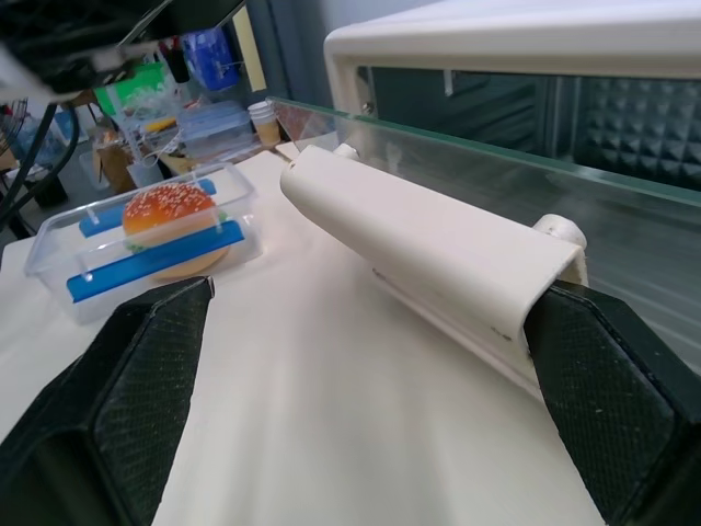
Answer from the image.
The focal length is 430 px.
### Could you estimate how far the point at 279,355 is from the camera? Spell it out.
Twenty-nine centimetres.

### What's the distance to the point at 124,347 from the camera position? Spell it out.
Six centimetres.

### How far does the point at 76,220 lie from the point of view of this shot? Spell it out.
Forty-three centimetres.

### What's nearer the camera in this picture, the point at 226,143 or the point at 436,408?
The point at 436,408.

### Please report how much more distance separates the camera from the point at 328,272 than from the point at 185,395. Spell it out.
Twenty-nine centimetres.

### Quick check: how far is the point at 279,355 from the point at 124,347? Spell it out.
Twenty-four centimetres.

